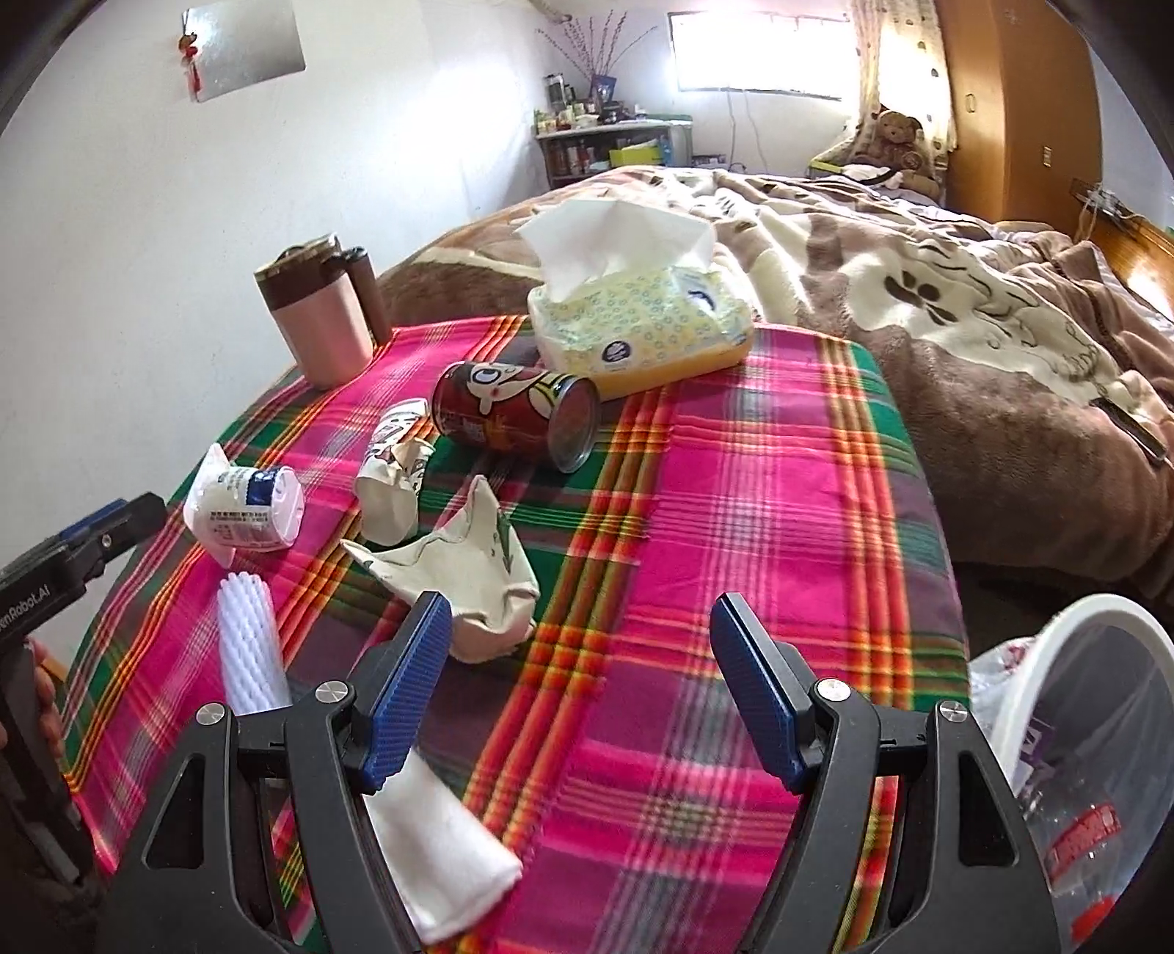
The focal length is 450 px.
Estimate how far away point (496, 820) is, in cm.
12.5
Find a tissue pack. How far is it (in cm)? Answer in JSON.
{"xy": [633, 310], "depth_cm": 25.4}
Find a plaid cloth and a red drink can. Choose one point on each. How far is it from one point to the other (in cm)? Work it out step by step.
Plaid cloth: at (772, 478), depth ~ 21.2 cm
Red drink can: at (540, 415), depth ~ 21.0 cm
Offset in the image plane ~ 11.9 cm
Depth offset = 21.2 - 21.0 = 0.2 cm
Distance = sqrt(offset in the image plane**2 + depth offset**2) = sqrt(11.9**2 + 0.2**2) = 11.9 cm
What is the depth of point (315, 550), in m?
0.228
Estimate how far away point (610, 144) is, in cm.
182.2
